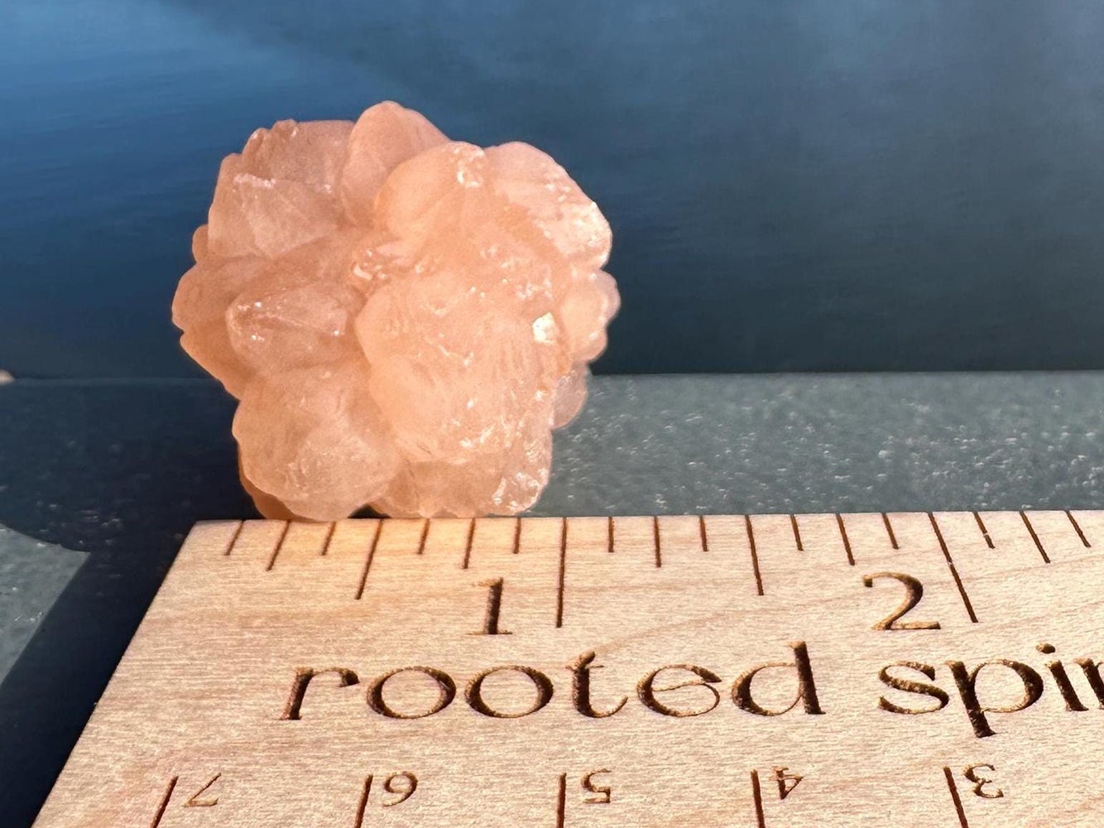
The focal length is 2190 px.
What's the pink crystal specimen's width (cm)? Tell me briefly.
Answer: To grasp the pink crystal specimen, the gripper must open about 2.9 centimeters.
